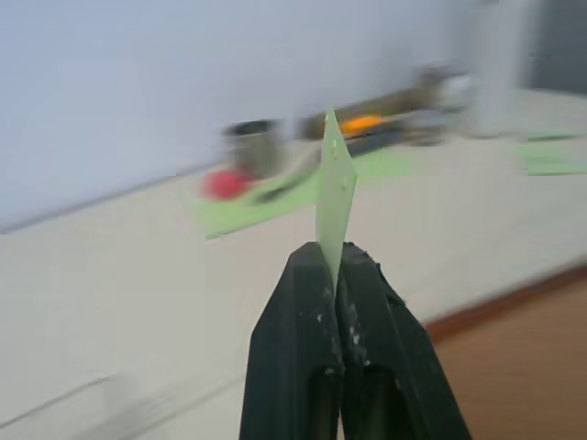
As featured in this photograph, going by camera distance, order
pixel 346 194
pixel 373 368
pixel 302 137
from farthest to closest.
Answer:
pixel 302 137
pixel 346 194
pixel 373 368

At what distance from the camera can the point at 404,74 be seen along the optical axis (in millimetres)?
773

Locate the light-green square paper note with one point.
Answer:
[335,197]

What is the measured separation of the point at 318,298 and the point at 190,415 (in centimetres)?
21.7

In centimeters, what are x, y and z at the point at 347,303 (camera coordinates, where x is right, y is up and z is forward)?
(1.0, -1.5, 6.7)

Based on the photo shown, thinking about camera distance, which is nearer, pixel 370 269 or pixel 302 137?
pixel 370 269

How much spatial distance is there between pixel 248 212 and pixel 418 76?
556 millimetres

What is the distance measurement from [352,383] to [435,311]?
0.24m

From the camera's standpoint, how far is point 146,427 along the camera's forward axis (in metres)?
0.23

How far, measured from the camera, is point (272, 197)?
493 millimetres

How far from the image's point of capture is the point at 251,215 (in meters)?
0.46

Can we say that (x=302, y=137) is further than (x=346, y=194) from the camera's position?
Yes

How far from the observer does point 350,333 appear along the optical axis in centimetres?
6.2

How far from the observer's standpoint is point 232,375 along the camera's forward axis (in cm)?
26.1

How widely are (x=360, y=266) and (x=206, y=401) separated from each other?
8.47 inches

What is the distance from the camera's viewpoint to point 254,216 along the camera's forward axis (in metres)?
0.45

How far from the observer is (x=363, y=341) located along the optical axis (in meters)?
0.06

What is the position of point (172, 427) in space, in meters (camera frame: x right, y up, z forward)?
(-0.078, -0.134, 0.232)
